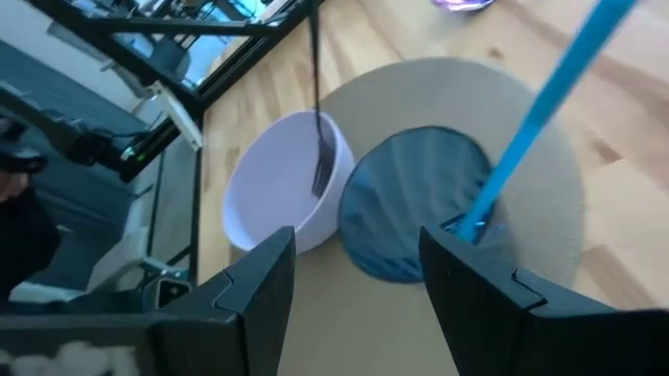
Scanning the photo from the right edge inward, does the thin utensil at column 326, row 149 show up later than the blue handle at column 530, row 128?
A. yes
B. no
A
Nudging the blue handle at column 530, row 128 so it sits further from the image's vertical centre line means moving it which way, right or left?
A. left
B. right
B
